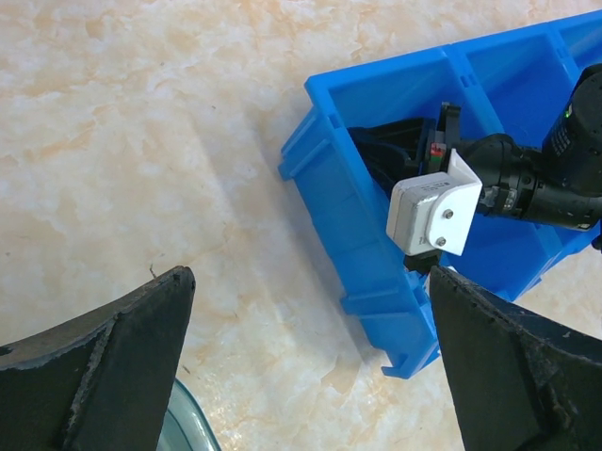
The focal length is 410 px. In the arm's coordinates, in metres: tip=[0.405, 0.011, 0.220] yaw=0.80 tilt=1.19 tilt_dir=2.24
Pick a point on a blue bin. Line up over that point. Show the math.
Blue bin: at (507, 73)
Going straight down, the gripper lands at: (230, 318)
Offset right in the image ≈ 0.283 m
Offset up in the image ≈ 0.269 m
Image right, in the arm's axes = (cos(yaw), sin(yaw)) = (cos(0.80), sin(0.80)) = (0.697, 0.717)
Image up, in the arm's axes = (-sin(yaw), cos(yaw)) = (-0.717, 0.697)
Move = offset right × image right + offset up × image up = 0.283 × (0.697, 0.717) + 0.269 × (-0.717, 0.697) = (0.004, 0.390) m
New position = tip + move = (0.405, 0.011) + (0.004, 0.390) = (0.409, 0.401) m
Distance to move = √(0.004² + 0.390²) = 0.390 m
Lined up to begin with (within 0.02 m)? 0.390 ≥ 0.02, so no
